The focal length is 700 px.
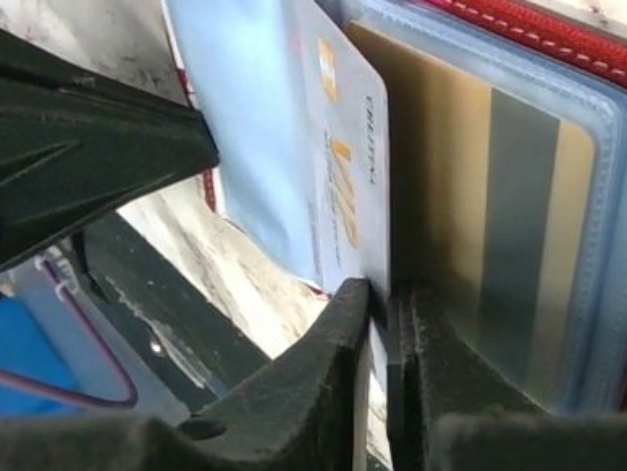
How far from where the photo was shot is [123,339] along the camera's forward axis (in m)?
0.478

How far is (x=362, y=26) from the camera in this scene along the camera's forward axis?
0.125 metres

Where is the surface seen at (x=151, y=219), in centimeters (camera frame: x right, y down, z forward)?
(-6.8, -0.7, 31.5)

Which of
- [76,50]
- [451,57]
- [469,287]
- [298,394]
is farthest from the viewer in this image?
[76,50]

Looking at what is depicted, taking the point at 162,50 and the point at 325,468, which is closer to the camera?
the point at 325,468

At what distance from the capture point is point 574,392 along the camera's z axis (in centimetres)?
12.4

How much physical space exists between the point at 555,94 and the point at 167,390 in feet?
1.248

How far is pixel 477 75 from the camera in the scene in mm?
108

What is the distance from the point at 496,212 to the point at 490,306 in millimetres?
22

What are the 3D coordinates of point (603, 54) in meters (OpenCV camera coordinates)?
(0.040, -0.025, 0.092)

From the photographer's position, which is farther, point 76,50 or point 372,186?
point 76,50

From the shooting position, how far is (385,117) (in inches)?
4.79

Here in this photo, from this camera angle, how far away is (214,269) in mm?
279

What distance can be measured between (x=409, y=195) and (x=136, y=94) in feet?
0.318

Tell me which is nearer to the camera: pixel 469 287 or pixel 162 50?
pixel 469 287

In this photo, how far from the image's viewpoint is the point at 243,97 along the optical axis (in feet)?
0.587

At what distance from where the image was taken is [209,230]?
265 millimetres

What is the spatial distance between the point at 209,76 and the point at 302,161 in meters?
0.037

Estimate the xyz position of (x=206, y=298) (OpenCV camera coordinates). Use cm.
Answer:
(-4.3, 2.6, 30.4)

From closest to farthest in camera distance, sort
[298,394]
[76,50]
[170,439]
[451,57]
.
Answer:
[170,439]
[298,394]
[451,57]
[76,50]

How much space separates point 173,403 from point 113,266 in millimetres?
94

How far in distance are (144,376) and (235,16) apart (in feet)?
1.158

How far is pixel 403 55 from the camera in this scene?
0.120m
